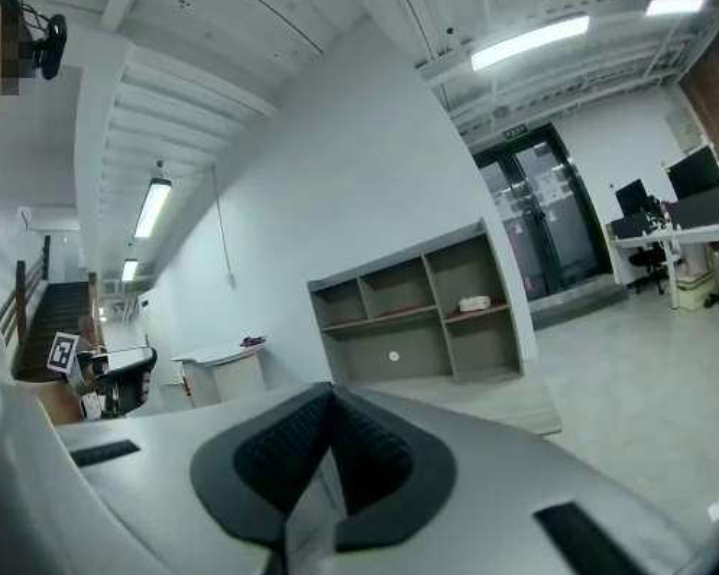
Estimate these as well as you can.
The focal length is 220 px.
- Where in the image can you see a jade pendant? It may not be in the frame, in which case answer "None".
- None
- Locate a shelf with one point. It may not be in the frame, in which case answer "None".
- (413, 320)
